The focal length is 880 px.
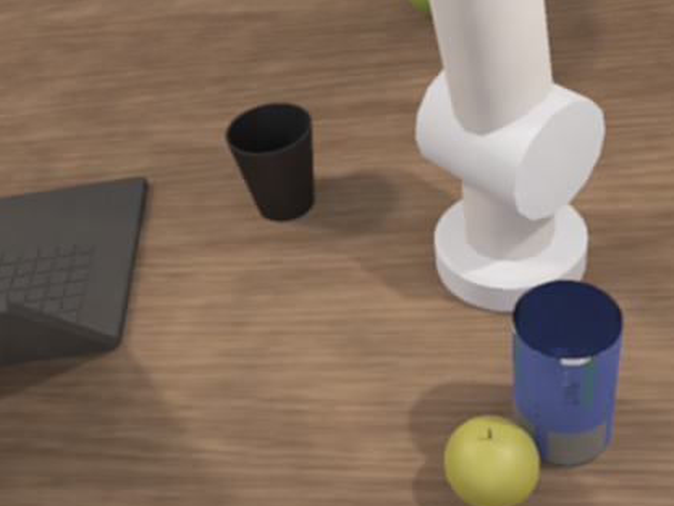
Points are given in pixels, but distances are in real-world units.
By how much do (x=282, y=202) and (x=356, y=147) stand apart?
0.131 meters

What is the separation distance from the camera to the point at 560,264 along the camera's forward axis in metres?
0.706

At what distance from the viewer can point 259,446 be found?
2.170 feet

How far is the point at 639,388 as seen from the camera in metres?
0.654

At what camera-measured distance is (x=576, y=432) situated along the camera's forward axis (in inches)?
23.06

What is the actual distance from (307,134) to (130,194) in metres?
0.219

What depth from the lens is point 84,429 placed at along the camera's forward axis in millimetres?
696

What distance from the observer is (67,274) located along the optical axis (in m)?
0.817

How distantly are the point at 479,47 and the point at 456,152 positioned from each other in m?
0.102

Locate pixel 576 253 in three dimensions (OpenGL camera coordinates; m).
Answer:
(0.190, 0.000, -0.713)

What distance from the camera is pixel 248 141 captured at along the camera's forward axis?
2.760 feet

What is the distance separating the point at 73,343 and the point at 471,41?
0.386m

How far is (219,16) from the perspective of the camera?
117.2 centimetres

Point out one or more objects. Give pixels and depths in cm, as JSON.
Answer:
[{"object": "can", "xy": [566, 369], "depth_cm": 54.2}, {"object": "cup", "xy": [280, 170], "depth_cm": 79.2}]

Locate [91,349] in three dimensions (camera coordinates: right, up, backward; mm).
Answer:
(-211, -83, -744)

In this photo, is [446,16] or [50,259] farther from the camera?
[50,259]
